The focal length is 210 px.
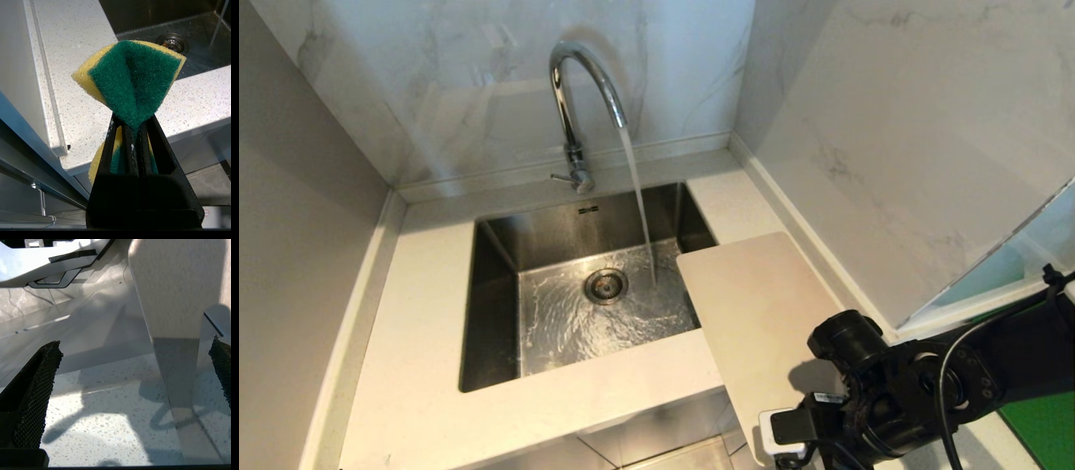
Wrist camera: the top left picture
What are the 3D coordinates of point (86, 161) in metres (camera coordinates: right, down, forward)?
(-0.045, 0.070, 0.322)

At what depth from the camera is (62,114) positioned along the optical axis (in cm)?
35.9

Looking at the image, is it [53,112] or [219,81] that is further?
[219,81]

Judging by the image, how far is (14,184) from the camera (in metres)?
0.264

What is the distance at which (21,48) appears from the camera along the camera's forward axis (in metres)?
0.287

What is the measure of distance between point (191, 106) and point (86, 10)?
33.5 cm

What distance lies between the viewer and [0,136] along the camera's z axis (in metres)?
0.231

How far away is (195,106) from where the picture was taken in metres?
0.365

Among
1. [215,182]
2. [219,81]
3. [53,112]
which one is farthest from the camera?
[215,182]

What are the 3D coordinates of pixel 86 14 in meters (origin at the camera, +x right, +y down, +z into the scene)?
(-0.068, -0.237, 0.489)

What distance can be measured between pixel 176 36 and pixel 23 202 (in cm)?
72.9

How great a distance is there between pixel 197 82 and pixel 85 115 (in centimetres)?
21.4

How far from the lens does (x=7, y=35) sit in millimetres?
235

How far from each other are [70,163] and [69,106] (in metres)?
0.102

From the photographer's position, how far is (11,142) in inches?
9.90

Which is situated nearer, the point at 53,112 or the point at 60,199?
the point at 53,112

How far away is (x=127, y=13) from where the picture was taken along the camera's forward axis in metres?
0.685

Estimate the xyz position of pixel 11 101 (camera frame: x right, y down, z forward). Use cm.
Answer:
(-9.2, -1.3, 18.4)

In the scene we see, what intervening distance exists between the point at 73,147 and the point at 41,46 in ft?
0.703

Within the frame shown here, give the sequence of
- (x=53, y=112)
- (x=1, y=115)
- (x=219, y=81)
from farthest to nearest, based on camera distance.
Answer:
(x=219, y=81) > (x=53, y=112) > (x=1, y=115)

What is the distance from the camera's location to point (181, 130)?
0.344 metres

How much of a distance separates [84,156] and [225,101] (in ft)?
0.863

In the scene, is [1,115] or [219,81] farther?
[219,81]
